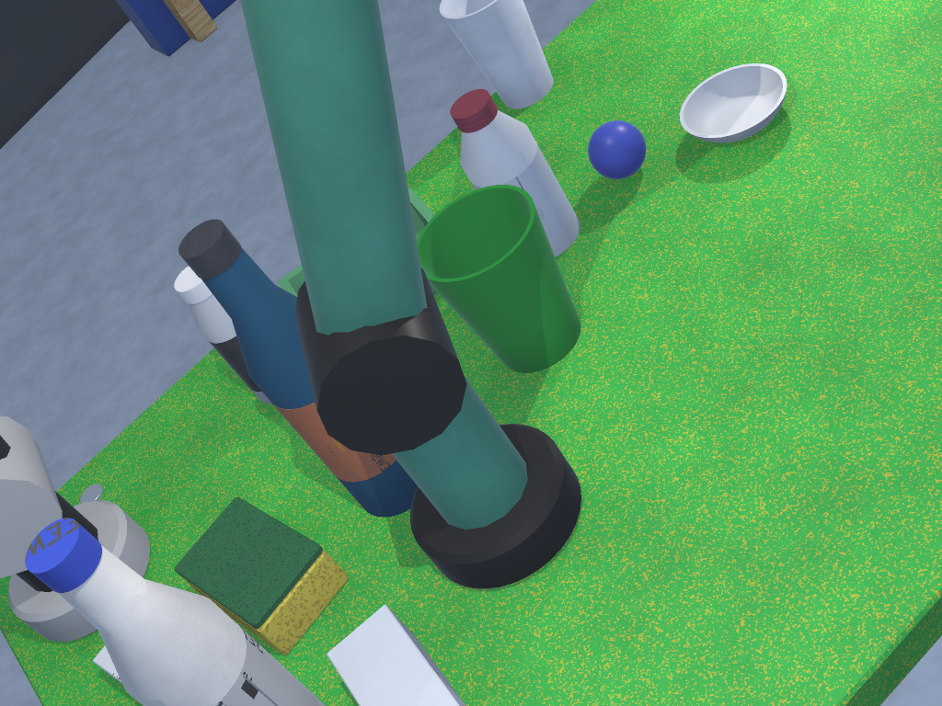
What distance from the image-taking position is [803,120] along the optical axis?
0.925m

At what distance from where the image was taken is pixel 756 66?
95.7cm

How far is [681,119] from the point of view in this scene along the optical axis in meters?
0.955

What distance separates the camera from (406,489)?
2.745ft

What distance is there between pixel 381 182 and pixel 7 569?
424 millimetres

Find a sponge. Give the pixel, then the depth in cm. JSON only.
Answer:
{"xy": [262, 574], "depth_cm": 81.1}

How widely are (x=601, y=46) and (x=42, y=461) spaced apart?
0.568m

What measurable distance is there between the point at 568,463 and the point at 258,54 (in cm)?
33.6

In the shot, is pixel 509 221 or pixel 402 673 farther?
pixel 509 221

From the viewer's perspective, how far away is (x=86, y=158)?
3.421 metres

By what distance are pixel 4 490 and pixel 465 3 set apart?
0.540 m

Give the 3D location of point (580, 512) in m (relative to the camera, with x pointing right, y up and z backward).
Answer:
(0.066, -0.095, -0.780)

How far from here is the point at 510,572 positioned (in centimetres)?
75.5

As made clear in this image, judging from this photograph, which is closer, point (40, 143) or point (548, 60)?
point (548, 60)

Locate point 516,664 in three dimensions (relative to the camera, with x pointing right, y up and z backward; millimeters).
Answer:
(25, -174, -728)

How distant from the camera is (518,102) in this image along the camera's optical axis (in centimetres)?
109.8

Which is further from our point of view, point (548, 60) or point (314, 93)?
point (548, 60)

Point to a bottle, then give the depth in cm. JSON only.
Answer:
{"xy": [511, 163], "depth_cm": 89.4}

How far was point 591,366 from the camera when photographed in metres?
0.858
